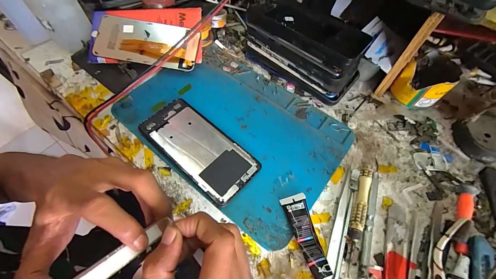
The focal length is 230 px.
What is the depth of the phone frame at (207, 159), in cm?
29.6
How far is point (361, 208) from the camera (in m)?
0.259
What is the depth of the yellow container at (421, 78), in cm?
32.9
